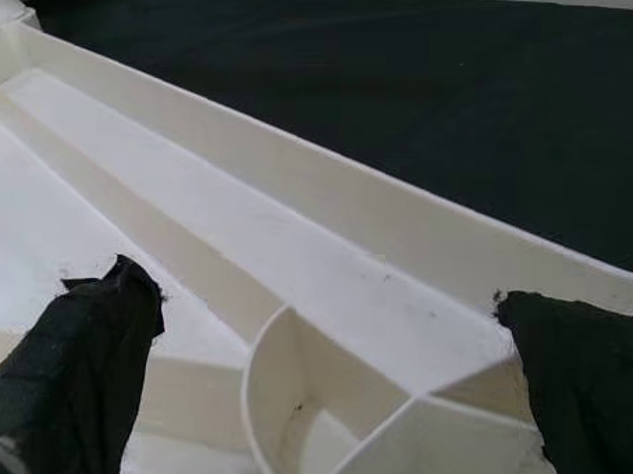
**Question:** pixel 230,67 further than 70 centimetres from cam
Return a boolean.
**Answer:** false

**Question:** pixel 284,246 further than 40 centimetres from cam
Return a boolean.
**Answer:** false

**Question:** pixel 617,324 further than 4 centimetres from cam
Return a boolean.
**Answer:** true

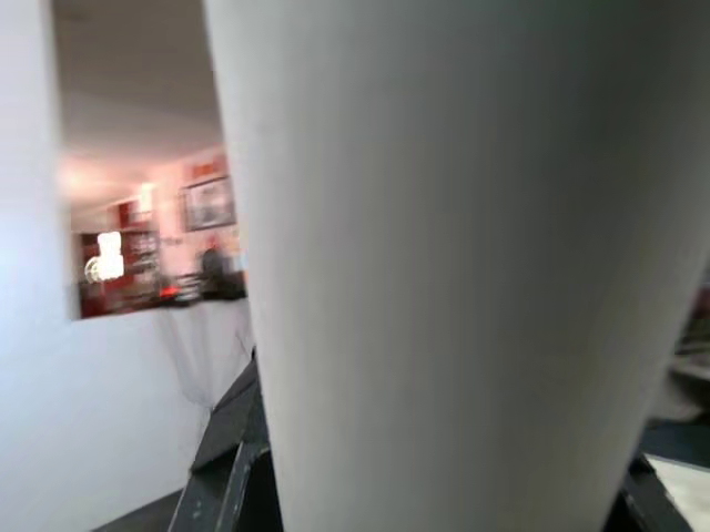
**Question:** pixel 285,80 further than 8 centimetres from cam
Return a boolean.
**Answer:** false

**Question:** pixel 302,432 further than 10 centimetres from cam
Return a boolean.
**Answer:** false

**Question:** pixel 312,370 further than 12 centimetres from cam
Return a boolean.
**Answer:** false

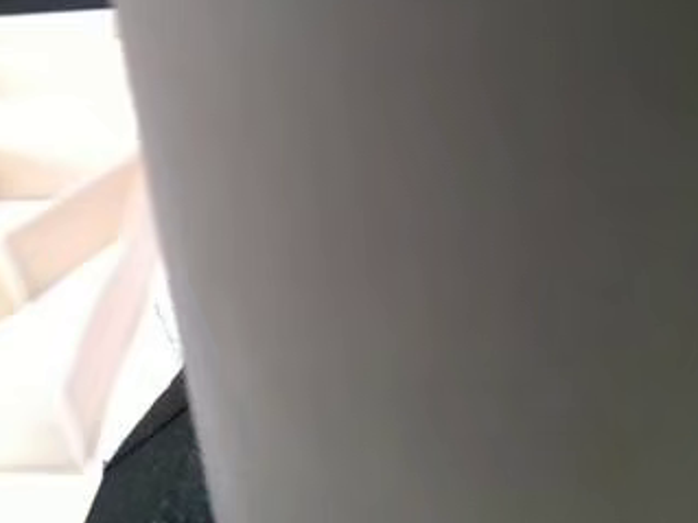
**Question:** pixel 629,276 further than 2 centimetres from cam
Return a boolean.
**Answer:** true

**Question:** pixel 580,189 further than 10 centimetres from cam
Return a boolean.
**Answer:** false

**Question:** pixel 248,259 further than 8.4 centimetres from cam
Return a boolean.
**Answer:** false

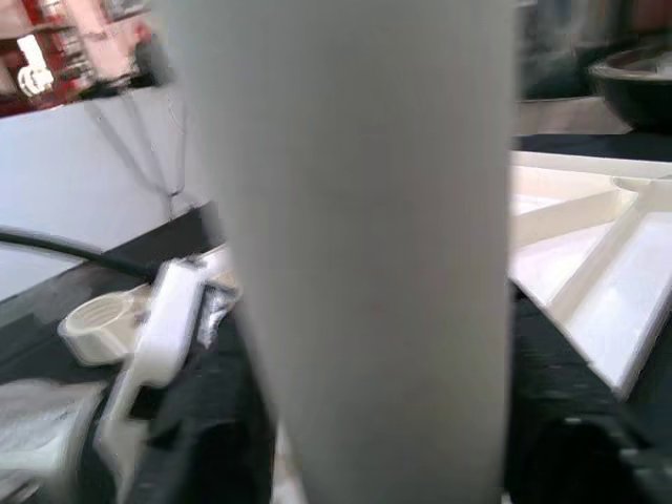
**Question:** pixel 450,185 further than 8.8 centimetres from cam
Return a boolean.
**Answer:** false

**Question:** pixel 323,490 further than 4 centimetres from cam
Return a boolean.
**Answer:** true

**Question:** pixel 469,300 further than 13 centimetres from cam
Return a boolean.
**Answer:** false

